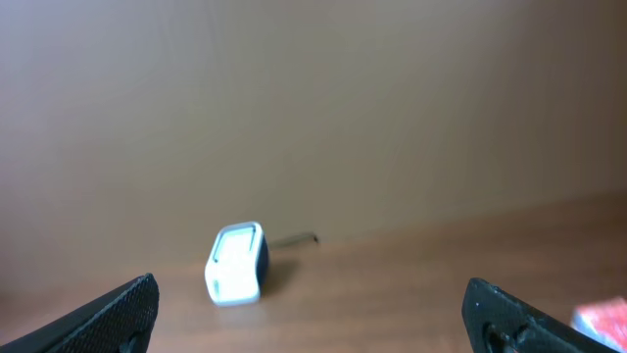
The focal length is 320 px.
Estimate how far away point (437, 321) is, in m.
0.383
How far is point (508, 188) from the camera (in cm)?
59.4
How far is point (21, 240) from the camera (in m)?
0.762
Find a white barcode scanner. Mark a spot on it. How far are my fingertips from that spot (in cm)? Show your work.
Where the fingertips would meet: pixel (309, 292), depth ≈ 9.5 cm
White barcode scanner: pixel (236, 269), depth ≈ 51.6 cm
Forward = object depth - fingertip depth = 51.6 - 9.5 = 42.1 cm
Right of the fingertips ≈ -12.0 cm
Down from the fingertips ≈ 11.8 cm
Distance = √(forward² + right² + down²) = √(42.1² + (-12.0)² + 11.8²) = 45.3 cm
